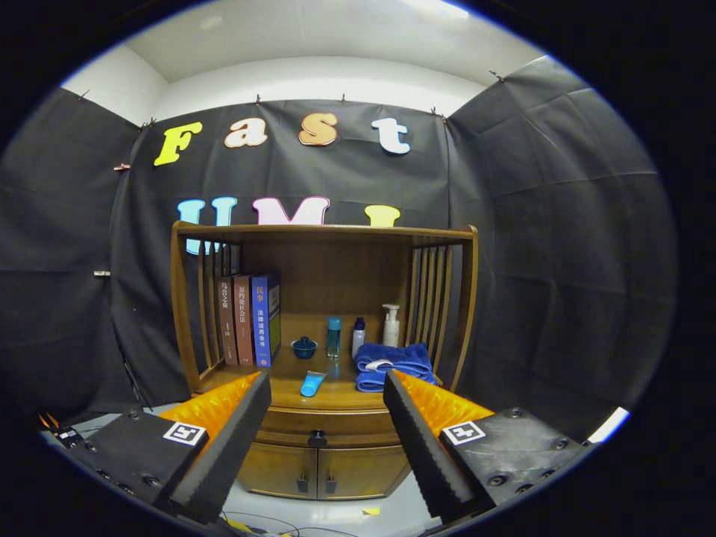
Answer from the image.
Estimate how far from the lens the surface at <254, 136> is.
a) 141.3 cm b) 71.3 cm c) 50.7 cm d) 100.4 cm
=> d
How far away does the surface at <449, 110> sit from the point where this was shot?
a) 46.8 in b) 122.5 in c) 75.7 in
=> a
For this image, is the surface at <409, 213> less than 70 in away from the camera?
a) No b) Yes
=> b
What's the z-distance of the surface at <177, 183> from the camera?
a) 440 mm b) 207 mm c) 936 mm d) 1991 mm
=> c
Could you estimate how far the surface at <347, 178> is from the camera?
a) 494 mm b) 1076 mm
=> b
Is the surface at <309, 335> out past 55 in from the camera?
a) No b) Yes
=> a
